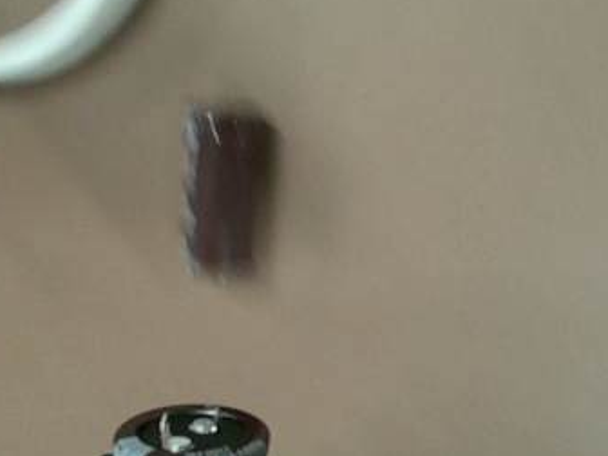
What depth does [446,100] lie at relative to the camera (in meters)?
0.26

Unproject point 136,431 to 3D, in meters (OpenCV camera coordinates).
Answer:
(-0.033, 0.040, 0.134)

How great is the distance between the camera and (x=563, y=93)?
10.00 inches

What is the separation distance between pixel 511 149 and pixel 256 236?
0.10m

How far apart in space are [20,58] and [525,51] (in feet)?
0.63

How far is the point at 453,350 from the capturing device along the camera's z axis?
275 millimetres

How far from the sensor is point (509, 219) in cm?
26.4

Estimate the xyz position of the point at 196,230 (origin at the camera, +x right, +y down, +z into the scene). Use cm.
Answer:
(-4.1, 0.1, 26.4)

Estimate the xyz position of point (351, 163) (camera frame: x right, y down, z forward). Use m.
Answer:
(0.018, -0.024, 0.273)

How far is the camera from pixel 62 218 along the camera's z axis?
0.30m

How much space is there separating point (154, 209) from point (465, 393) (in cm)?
14.6

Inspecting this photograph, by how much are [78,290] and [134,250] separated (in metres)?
0.03

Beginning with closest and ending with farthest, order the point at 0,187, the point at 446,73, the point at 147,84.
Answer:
the point at 446,73 → the point at 147,84 → the point at 0,187

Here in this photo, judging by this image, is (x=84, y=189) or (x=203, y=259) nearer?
(x=203, y=259)

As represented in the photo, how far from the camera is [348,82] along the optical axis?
269mm

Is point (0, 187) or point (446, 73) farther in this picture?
point (0, 187)

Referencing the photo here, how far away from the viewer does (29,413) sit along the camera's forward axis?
32.1cm

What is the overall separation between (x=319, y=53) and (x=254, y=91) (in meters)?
0.03

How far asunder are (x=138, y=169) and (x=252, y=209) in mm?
56

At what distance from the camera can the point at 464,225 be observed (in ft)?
0.88

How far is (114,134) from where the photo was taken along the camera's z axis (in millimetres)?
291

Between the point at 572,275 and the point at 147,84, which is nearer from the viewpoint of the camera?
the point at 572,275

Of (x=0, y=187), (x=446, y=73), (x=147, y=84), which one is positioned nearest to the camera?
(x=446, y=73)
